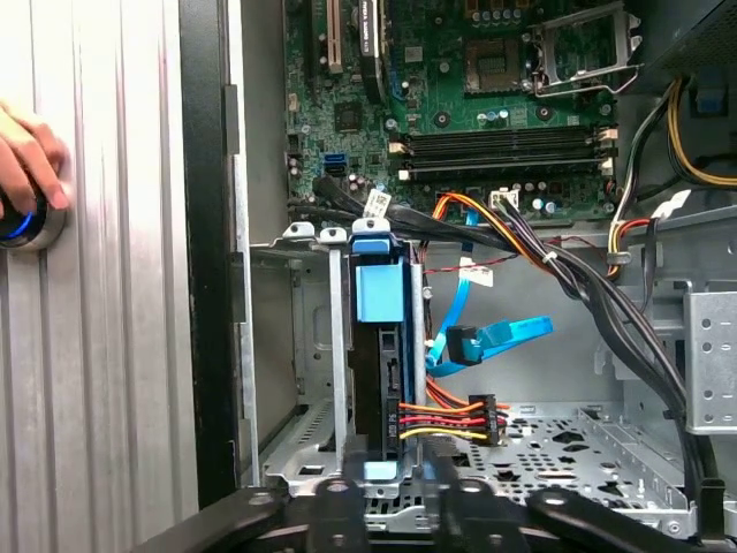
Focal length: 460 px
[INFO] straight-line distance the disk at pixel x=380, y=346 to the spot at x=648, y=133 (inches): 10.2
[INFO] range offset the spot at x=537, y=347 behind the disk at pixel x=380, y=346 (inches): 5.6
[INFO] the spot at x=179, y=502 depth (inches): 15.5
